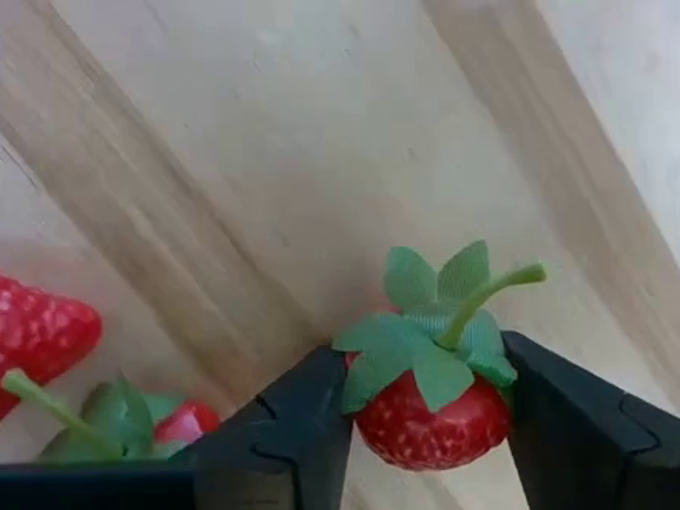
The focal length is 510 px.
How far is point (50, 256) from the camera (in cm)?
10.3
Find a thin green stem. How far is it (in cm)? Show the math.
Position in the image: (17, 384)
Edge pixels: (4, 374), (122, 454)
Apparent size = √((122 - 4)² + (454 - 374)²) = 143 px
Physical size ≈ 2.5 cm
Depth = focal length × physical size / apparent size = 510 × 2.5 / 143 = 8.9 cm
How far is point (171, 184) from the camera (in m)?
0.102
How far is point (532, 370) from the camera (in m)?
0.089
